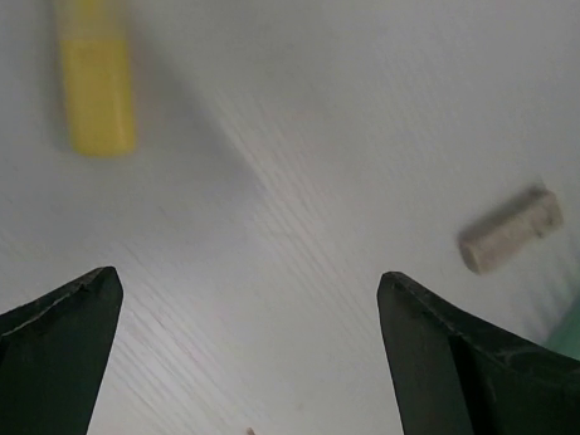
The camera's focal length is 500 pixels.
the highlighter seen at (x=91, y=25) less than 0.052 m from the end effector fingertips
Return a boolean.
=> false
